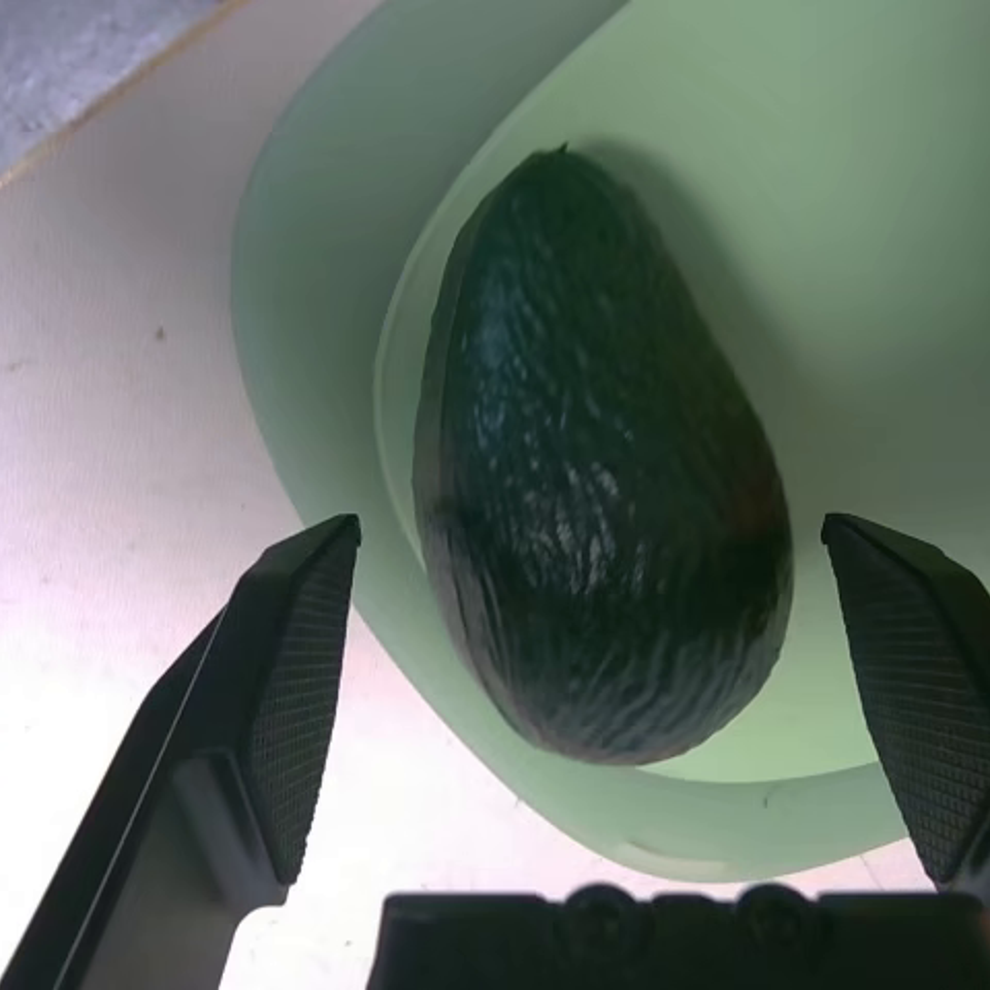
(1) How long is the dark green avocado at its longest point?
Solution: 8.8 cm
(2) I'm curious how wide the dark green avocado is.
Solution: 5.8 cm
